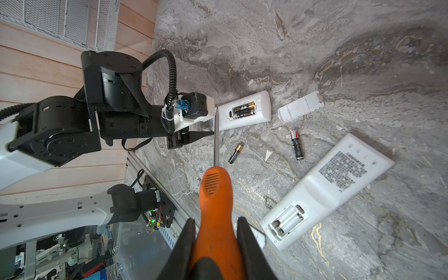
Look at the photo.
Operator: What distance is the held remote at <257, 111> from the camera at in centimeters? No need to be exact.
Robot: 27 cm.
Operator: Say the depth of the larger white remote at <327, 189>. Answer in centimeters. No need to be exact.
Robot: 20 cm.
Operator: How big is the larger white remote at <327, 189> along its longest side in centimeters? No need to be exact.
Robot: 17 cm.
